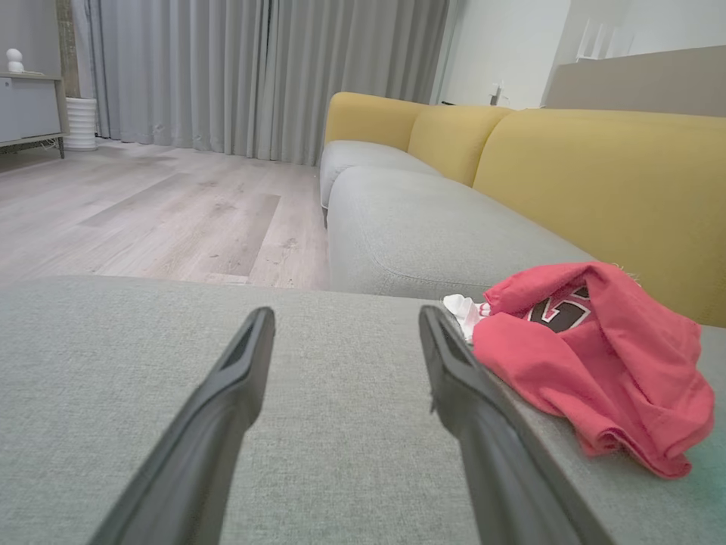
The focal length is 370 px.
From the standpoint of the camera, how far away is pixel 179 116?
3.192 meters

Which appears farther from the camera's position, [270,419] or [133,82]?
[133,82]

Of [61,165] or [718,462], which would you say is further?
[61,165]

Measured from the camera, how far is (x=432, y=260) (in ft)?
2.119

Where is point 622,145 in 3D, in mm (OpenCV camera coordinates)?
(610, -298, 900)

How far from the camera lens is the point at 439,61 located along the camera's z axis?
3.239 metres

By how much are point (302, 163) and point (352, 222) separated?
9.153 ft

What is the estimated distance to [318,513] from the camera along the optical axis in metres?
0.174

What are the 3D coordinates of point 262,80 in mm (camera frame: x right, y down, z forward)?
(-863, -1638, 3179)

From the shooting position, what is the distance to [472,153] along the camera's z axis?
1.661 m

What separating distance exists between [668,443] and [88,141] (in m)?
3.331

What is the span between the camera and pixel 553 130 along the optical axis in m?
1.177

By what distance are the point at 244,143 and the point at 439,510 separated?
141.24 inches

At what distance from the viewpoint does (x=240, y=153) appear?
337.6 centimetres

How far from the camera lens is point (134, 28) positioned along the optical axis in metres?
2.891

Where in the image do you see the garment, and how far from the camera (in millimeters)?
(597, 355), 281 millimeters

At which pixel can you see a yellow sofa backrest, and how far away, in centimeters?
[654,196], 78.7 centimeters

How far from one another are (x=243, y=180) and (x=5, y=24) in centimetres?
163.8

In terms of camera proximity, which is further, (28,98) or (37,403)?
(28,98)
